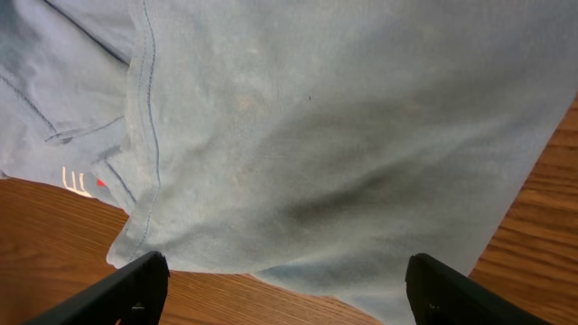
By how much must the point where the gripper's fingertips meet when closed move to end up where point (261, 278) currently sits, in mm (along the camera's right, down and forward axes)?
(-18, 53, 123)

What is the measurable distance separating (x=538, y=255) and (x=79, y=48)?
0.31 metres

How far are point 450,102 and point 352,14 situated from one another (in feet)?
0.22

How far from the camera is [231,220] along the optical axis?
0.696 ft

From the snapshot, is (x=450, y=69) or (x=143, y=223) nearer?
(x=450, y=69)

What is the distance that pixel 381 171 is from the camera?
0.554 feet

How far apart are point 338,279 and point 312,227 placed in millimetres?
42

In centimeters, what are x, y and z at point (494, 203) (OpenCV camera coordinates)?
(11.1, 2.2, 15.4)

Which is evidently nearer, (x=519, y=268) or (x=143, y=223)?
(x=519, y=268)

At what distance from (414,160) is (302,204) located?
7.3 centimetres

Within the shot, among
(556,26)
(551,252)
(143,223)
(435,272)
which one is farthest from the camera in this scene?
(143,223)

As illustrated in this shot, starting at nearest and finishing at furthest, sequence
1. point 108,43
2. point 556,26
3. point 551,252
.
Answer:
point 556,26
point 551,252
point 108,43

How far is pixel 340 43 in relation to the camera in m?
0.16

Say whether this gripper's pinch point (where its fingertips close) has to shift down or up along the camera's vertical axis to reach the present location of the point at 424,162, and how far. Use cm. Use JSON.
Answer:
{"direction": "up", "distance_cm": 3.4}

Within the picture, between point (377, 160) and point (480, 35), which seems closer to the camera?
point (480, 35)

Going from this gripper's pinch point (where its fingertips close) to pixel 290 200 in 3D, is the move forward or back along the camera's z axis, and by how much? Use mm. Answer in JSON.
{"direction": "forward", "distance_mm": 98}

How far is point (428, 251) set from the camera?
0.17 m

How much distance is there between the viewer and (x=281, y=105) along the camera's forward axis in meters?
0.18

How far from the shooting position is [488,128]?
0.14 meters

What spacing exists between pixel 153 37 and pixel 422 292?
8.00 inches

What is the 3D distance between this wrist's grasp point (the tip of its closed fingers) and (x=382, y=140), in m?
0.10

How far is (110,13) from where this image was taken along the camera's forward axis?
0.20m

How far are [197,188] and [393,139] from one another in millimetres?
138

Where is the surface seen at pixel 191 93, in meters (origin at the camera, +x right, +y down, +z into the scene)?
(-0.062, -0.045, 0.193)

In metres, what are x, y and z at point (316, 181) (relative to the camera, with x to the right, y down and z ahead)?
(0.019, 0.013, 0.183)

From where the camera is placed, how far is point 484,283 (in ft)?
0.55

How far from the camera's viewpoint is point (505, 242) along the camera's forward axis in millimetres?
158
